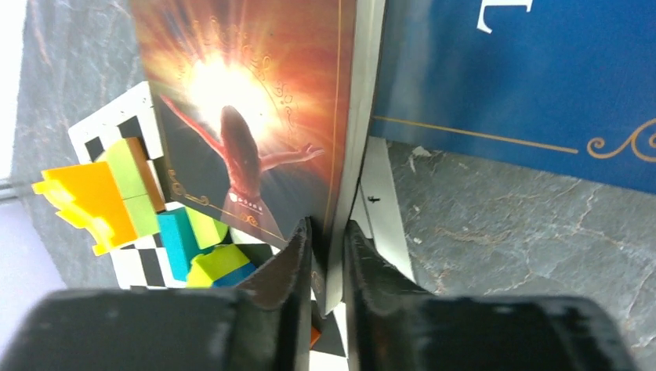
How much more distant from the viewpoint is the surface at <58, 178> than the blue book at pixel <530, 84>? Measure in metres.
It's 0.140 meters farther away.
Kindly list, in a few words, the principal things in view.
Two books, colourful blocks, checkered item, dark gripper, grey surface
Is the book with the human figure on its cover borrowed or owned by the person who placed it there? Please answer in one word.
Indeterminable
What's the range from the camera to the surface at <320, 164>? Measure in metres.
About 0.134 meters from the camera.
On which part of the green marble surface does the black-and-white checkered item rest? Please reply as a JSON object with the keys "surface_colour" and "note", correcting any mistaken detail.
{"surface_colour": "grey", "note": "The marble-like surface is grey rather than green; the checkered item rests on its left part in the image."}
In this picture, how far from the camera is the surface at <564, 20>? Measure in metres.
Estimated at 0.084 meters.
